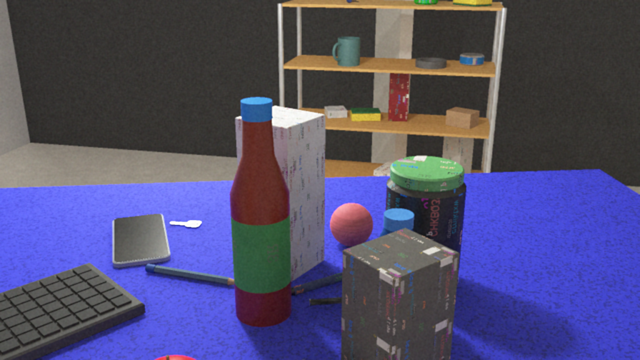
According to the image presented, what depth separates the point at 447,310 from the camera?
548 mm

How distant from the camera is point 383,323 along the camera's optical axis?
0.516 m

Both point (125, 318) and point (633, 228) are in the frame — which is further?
point (633, 228)

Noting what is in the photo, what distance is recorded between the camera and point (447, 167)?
0.667m

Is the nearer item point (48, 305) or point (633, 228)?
point (48, 305)

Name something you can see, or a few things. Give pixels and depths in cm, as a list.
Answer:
- bottle (260, 223): 59.3 cm
- key (188, 224): 86.5 cm
- pencil (189, 275): 72.0 cm
- pen (316, 284): 69.9 cm

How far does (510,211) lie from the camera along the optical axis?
0.918 metres

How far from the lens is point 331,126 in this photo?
7.300 feet

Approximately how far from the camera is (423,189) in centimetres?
63.7

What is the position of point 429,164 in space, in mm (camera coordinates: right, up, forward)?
(121, 17, 676)

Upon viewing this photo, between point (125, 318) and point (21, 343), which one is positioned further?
point (125, 318)

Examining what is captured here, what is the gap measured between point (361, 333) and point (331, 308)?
12.5 centimetres

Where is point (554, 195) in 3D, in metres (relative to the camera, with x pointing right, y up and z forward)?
(0.376, -0.025, 0.981)

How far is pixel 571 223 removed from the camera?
0.879m

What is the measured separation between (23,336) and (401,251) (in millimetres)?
370

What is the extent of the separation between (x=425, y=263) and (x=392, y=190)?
0.155 metres

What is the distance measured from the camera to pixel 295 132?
66.6cm

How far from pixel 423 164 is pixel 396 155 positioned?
6.491 feet
